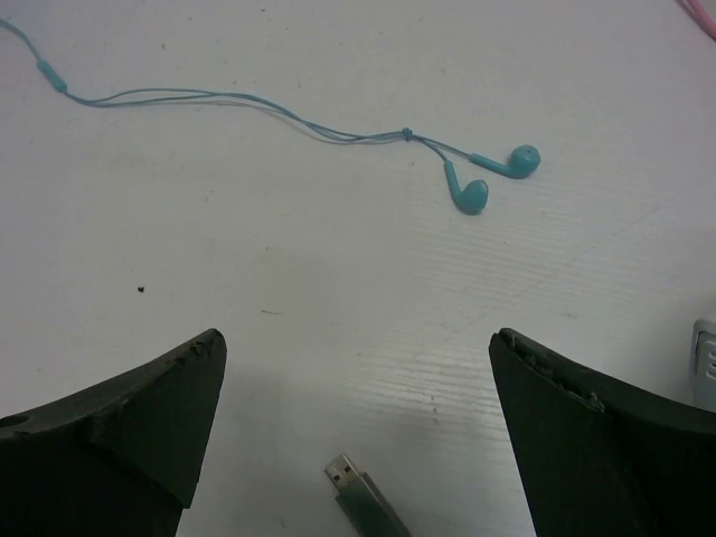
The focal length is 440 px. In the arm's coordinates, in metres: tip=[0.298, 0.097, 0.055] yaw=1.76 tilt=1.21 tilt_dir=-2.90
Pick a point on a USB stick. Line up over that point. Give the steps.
USB stick: at (363, 506)
Where the gripper would land: (372, 373)
Error right in the picture ~ -0.005 m
Error up in the picture ~ -0.058 m
Picture right, in the arm's axes = (cos(yaw), sin(yaw)) = (cos(1.76), sin(1.76)) = (-0.188, 0.982)
Picture up, in the arm's axes = (-sin(yaw), cos(yaw)) = (-0.982, -0.188)
Move = error right * picture right + error up * picture up = -0.005 * (-0.188, 0.982) + (-0.058) * (-0.982, -0.188) = (0.058, 0.006) m
Goal = tip + move = (0.298, 0.097) + (0.058, 0.006) = (0.356, 0.103) m
Distance to move = sqrt(0.058**2 + 0.006**2) = 0.058 m
Lined up before moving (within 0.02 m)? 0.058 >= 0.02, so no
